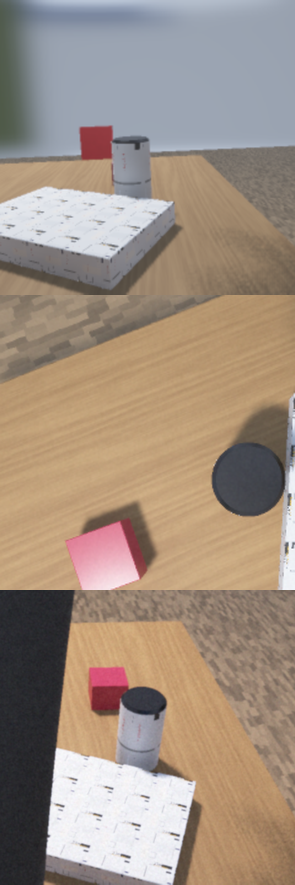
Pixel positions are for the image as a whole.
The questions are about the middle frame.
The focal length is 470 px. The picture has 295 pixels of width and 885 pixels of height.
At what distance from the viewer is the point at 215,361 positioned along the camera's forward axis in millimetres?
538

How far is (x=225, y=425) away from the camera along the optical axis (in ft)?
1.739

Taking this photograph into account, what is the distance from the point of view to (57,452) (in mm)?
554

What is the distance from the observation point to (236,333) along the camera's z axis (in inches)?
21.18

